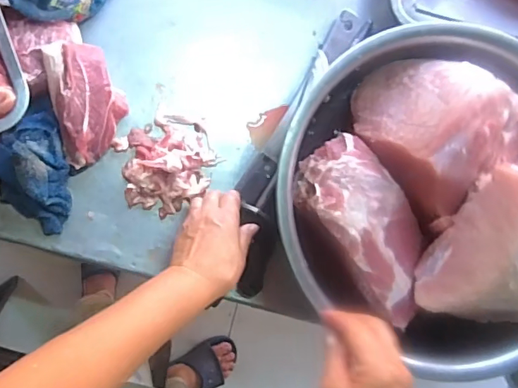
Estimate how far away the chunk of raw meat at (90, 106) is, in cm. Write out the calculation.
Opposite edges: (57, 42), (92, 165)
Actual size ≈ 15.5 cm
Apparent size = √((92 - 57)² + (165 - 42)²) = 128 px
Focal length ≈ 480 px
Distance = focal length · actual size / apparent size = 480 · 15.5 / 128 = 58.1 cm
